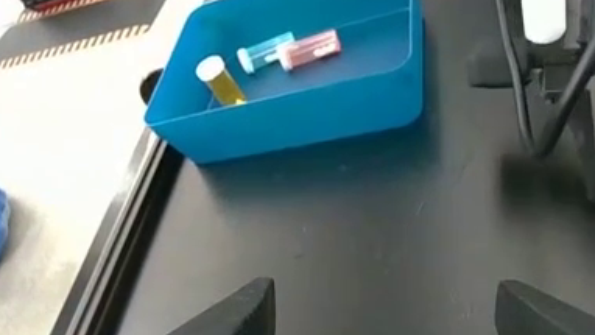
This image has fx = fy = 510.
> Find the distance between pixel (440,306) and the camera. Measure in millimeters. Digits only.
315
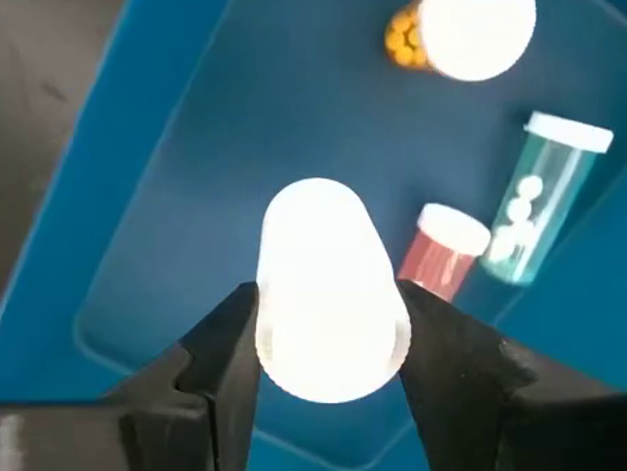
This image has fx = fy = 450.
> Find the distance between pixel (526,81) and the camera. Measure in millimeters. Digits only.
178
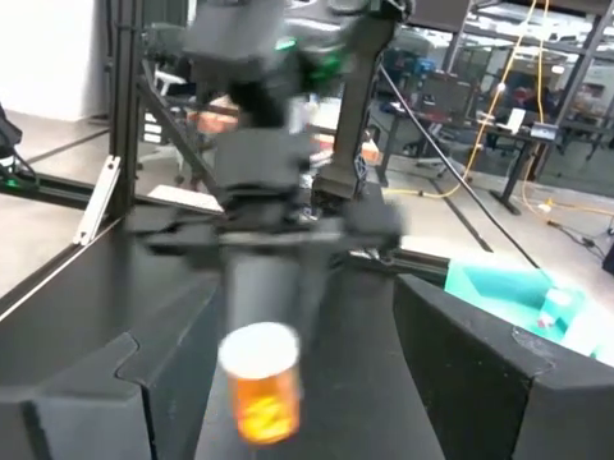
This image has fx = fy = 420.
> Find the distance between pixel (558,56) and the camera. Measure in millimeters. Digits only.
4429
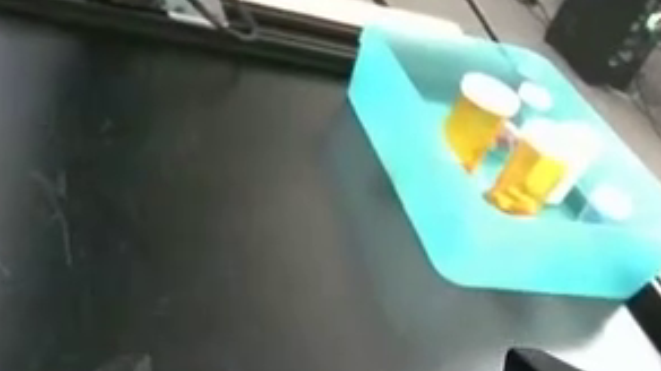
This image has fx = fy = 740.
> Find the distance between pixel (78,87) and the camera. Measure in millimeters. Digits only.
506
